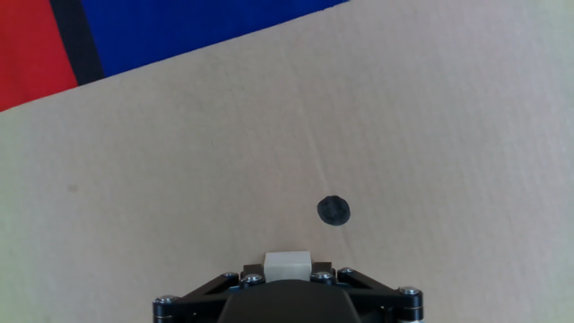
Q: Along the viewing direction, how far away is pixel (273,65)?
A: Roughly 280 millimetres
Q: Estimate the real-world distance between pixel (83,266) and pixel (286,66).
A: Roughly 198 millimetres
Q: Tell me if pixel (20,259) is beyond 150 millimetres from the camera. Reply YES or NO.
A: YES
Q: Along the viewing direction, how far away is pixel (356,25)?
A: Roughly 279 millimetres
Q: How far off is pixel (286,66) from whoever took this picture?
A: Roughly 280 millimetres
